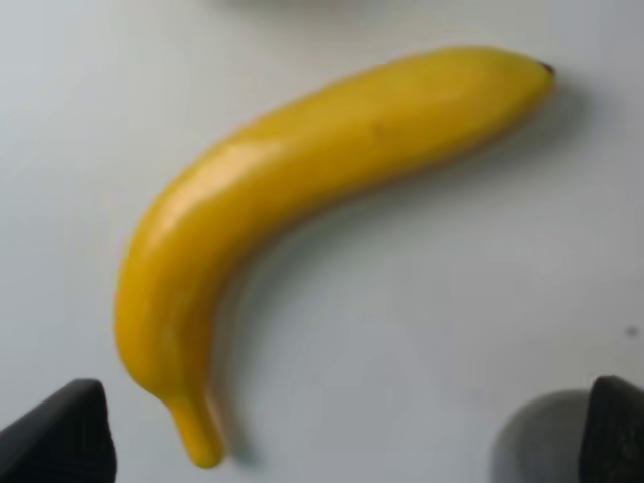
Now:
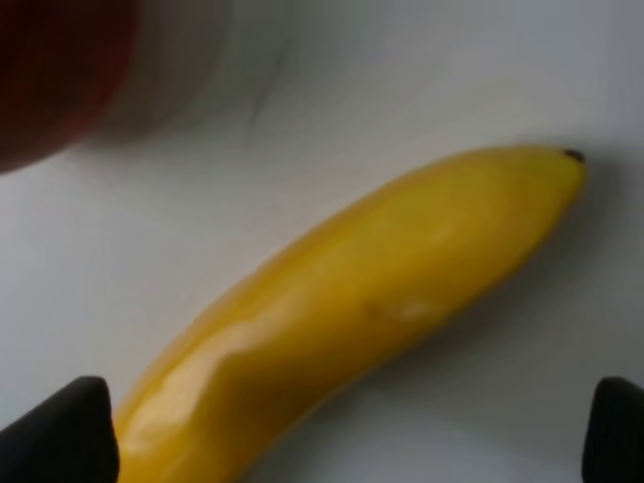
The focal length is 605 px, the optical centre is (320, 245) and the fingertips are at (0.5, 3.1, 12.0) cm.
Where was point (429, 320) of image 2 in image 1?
[413, 150]
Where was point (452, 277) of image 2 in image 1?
[436, 123]
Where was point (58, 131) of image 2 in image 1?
out of view
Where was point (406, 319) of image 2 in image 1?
[398, 144]
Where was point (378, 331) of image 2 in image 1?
[377, 147]
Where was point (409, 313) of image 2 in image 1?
[401, 140]
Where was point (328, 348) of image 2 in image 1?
[338, 150]
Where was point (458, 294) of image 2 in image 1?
[436, 137]
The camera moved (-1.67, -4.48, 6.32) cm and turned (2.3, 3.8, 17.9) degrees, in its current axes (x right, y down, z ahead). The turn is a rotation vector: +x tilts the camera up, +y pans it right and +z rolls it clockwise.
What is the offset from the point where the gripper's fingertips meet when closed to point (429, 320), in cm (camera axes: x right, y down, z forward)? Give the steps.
Same point in image 1: (413, 150)
Lens distortion: small
Corrected for the turn = (413, 150) rotated by (-2.3, -3.8, -17.9) degrees = (343, 157)
Disparity in y = 157 − 320 = -163 px
Pixels from centre = 157 − 245 = -88 px
Depth = (focal length × move down − pixels from centre × move ahead) / disparity = (605 × (-4.48) − (-88) × 6.32) / (-163) = (-2710.4 − (-556.16)) / (-163) = -2154.24 / (-163) = 13.2 cm
Right of the camera = (x − centre x) × depth / focal length = (429 − 320) × 13.2 / 605 = 2.4 cm
Down from the camera = (y − centre y) × depth / focal length = (320 − 245) × 13.2 / 605 = 1.6 cm
Offset = (right, down, depth) − fingertips = (2.4, 1.6, 13.2) − (0.5, 3.1, 12.0) = (1.9, -1.5, 1.2) cm
Between the fingers? no
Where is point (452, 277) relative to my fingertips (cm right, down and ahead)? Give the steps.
Same point in image 1: (436, 123)
Lens distortion: small
Corrected for the turn = (436, 123) rotated by (-2.3, -3.8, -17.9) degrees = (356, 126)
Disparity in y = 126 − 277 = -151 px
Pixels from centre = 126 − 245 = -119 px
Depth = (focal length × move down − pixels from centre × move ahead) / disparity = (605 × (-4.48) − (-119) × 6.32) / (-151) = (-2710.4 − (-752.08)) / (-151) = -1958.32 / (-151) = 13.0 cm
Right of the camera = (x − centre x) × depth / focal length = (452 − 320) × 13.0 / 605 = 2.8 cm
Down from the camera = (y − centre y) × depth / focal length = (277 − 245) × 13.0 / 605 = 0.7 cm
Offset = (right, down, depth) − fingertips = (2.8, 0.7, 13.0) − (0.5, 3.1, 12.0) = (2.3, -2.4, 1.0) cm
Between the fingers? no
